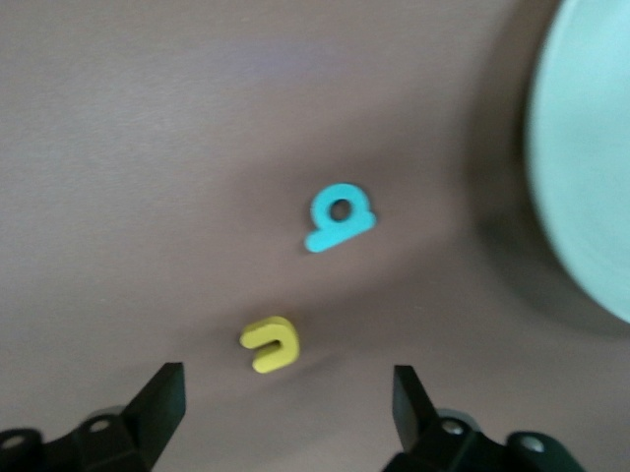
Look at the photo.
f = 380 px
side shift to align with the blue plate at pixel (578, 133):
13 centimetres right
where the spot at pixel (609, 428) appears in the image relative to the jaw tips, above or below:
below
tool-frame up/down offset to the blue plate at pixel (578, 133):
10 centimetres up
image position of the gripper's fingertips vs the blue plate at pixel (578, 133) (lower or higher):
lower
